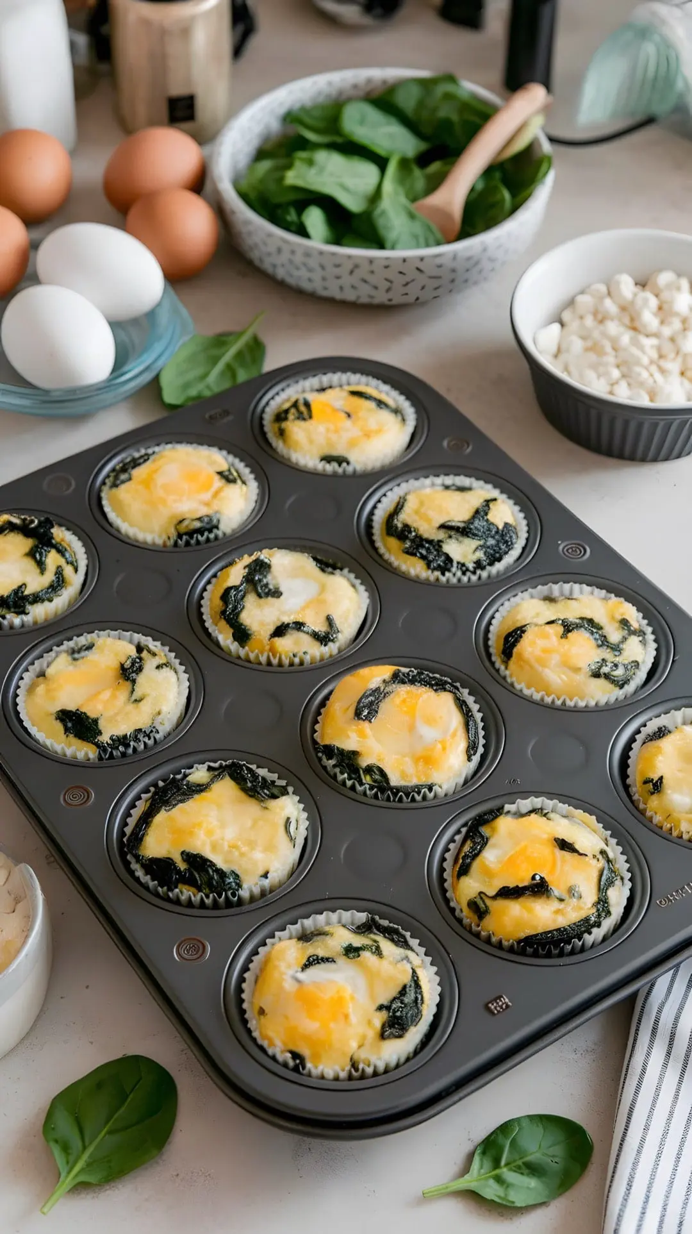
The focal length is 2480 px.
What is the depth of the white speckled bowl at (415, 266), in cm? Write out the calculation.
Edges: (210, 180), (554, 180)
Real span across the view ≈ 16.4 cm
Span in pixels = 554 - 210 = 344 px
Distance from the camera = focal length · real span / span in pixels = 2480 · 16.4 / 344 = 118.2 cm
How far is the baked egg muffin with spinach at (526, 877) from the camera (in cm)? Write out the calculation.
Edges: (444, 875), (630, 875)
Real span across the view ≈ 7.1 cm
Span in pixels = 630 - 444 = 186 px
Distance from the camera = focal length · real span / span in pixels = 2480 · 7.1 / 186 = 94.7 cm
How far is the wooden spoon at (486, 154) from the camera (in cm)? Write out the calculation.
Edges: (548, 93), (432, 225)
Real span across the view ≈ 8.5 cm
Span in pixels = √((548 - 432)² + (225 - 93)²) = 176 px
Distance from the camera = focal length · real span / span in pixels = 2480 · 8.5 / 176 = 119.8 cm
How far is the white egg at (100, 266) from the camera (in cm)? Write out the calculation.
Edges: (45, 238), (159, 303)
Real span across the view ≈ 6.0 cm
Span in pixels = √((159 - 45)² + (303 - 238)²) = 131 px
Distance from the camera = focal length · real span / span in pixels = 2480 · 6.0 / 131 = 113.6 cm
